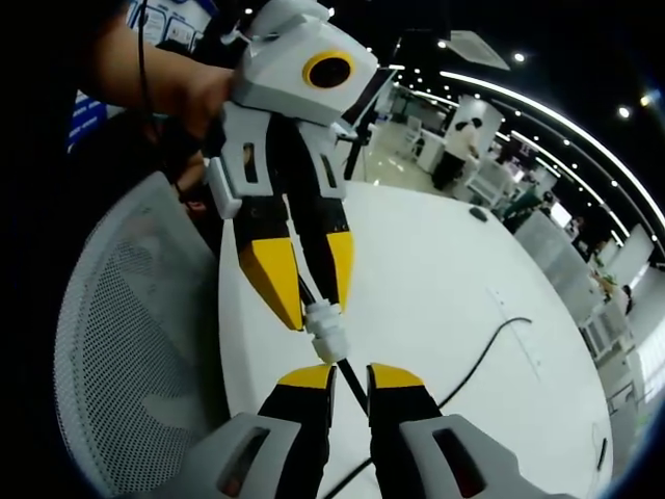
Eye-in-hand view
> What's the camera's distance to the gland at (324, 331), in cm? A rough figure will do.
11 centimetres.
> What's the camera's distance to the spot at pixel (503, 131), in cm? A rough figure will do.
404 centimetres.
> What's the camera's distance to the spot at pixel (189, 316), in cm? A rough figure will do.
23 centimetres.
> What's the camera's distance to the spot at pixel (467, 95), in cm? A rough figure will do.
382 centimetres.
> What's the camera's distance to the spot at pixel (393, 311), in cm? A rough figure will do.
35 centimetres.
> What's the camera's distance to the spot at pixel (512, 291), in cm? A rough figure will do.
51 centimetres.
